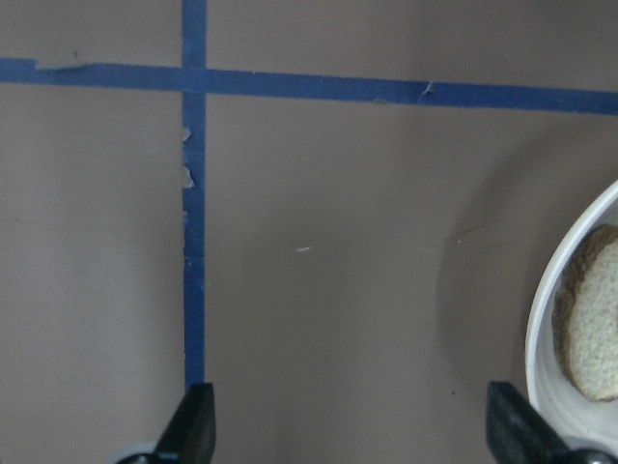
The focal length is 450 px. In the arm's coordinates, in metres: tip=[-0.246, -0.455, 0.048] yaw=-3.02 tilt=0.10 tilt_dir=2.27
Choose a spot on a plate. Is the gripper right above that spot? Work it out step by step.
Plate: pixel (586, 422)
Going straight down, the gripper lands at: (332, 333)
Gap right in the image: about 0.115 m
Gap up in the image: about -0.040 m
Image right, in the arm's axes = (cos(yaw), sin(yaw)) = (cos(-3.02), sin(-3.02)) = (-0.993, -0.121)
Image up, in the arm's axes = (-sin(yaw), cos(yaw)) = (0.121, -0.993)
Move = gap right * image right + gap up * image up = 0.115 * (-0.993, -0.121) + (-0.040) * (0.121, -0.993) = (-0.119, 0.026) m
New position = tip + move = (-0.246, -0.455) + (-0.119, 0.026) = (-0.365, -0.429) m
Length of the move = sqrt((-0.119)^2 + 0.026^2) = 0.122 m
Lined up (within 0.02 m)? 0.122 >= 0.02, so no
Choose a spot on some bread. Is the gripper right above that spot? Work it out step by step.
Bread: pixel (584, 318)
Going straight down, the gripper lands at: (332, 333)
Gap right in the image: about 0.104 m
Gap up in the image: about 0.013 m
Image right, in the arm's axes = (cos(yaw), sin(yaw)) = (cos(-3.02), sin(-3.02)) = (-0.993, -0.121)
Image up, in the arm's axes = (-sin(yaw), cos(yaw)) = (0.121, -0.993)
Move = gap right * image right + gap up * image up = 0.104 * (-0.993, -0.121) + 0.013 * (0.121, -0.993) = (-0.102, -0.025) m
New position = tip + move = (-0.246, -0.455) + (-0.102, -0.025) = (-0.348, -0.480) m
Length of the move = sqrt((-0.102)^2 + (-0.025)^2) = 0.105 m
Lined up (within 0.02 m)? 0.105 >= 0.02, so no
